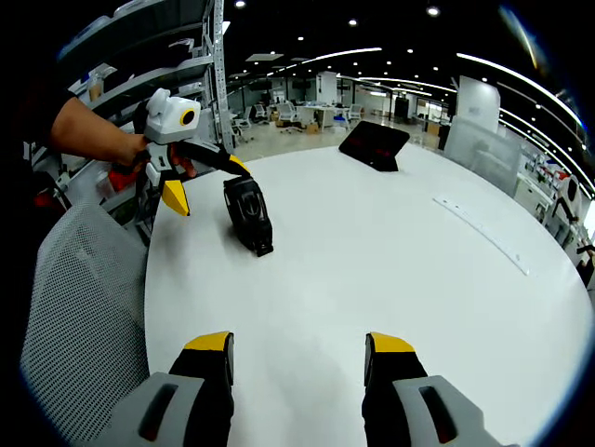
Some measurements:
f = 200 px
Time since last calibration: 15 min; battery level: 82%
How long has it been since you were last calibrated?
It has been 15 minutes since my last calibration.

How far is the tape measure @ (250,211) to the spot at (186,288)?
approx 0.131 m

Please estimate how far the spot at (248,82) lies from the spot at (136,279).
Best guess: 6.275 m.

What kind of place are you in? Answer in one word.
Office

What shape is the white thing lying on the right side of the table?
Long, thin and straight

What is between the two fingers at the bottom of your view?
Nothing is between them; they are open and empty.

